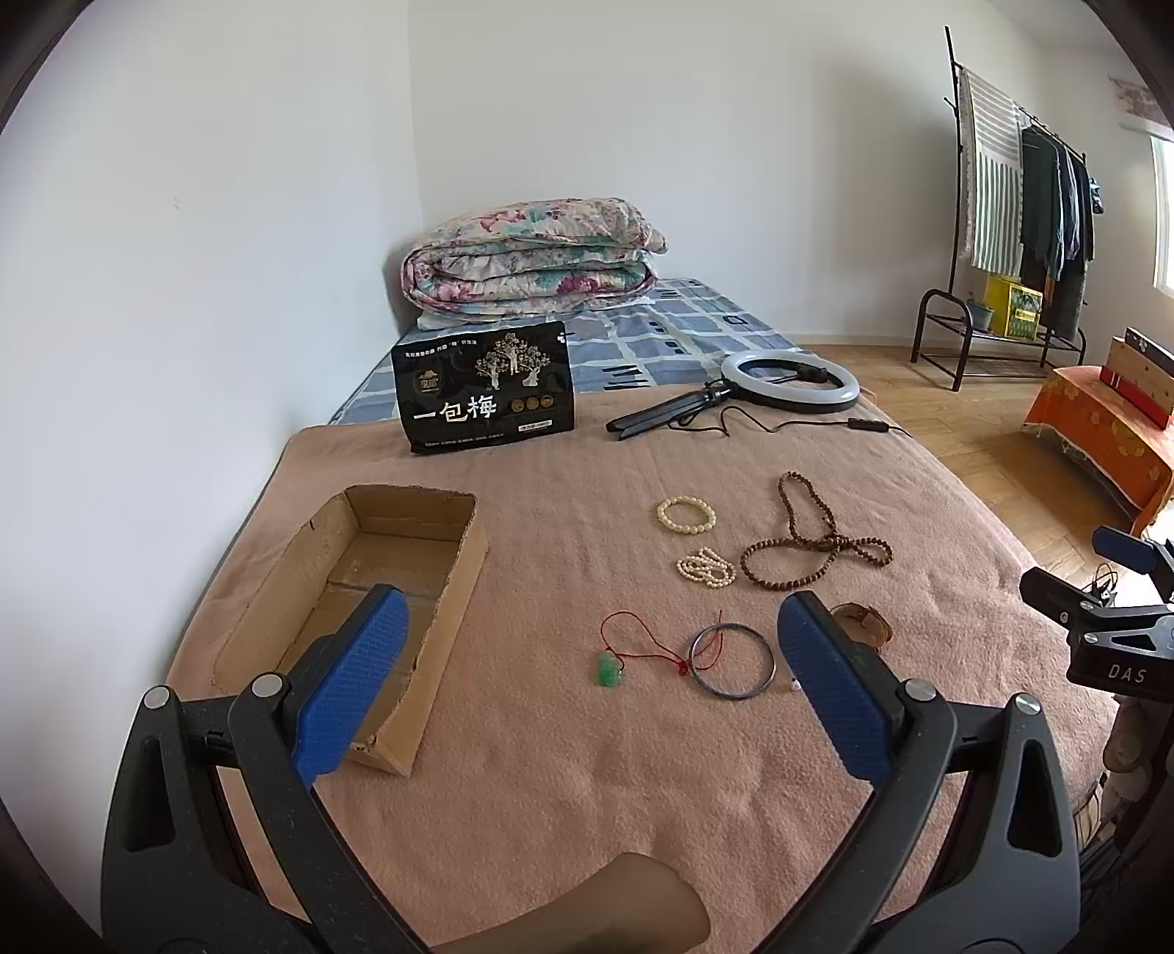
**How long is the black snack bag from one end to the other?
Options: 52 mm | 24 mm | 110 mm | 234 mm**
234 mm

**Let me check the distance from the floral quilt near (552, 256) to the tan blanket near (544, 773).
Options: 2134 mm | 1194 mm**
1194 mm

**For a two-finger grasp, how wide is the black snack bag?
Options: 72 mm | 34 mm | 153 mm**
153 mm

